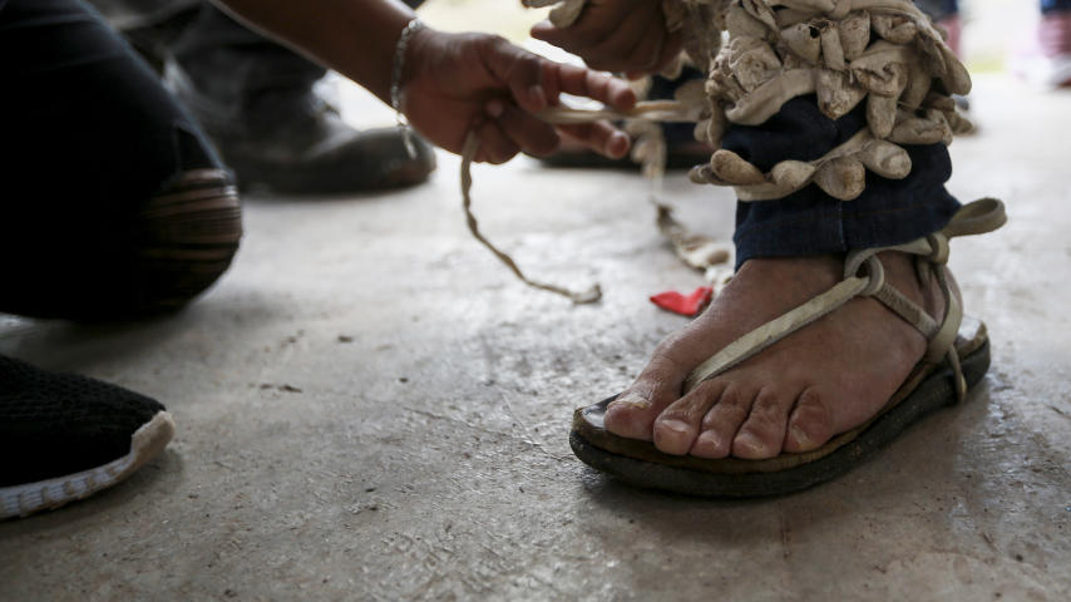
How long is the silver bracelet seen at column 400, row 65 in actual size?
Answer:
0.067 m
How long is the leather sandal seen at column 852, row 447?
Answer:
0.240 m
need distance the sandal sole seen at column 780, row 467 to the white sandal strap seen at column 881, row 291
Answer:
0.129 m
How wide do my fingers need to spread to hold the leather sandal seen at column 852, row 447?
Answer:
0.086 m
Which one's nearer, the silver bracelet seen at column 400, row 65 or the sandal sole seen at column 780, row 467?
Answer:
the sandal sole
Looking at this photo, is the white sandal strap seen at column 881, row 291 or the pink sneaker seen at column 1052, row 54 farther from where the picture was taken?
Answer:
the pink sneaker
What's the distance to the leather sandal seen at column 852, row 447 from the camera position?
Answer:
0.726 m
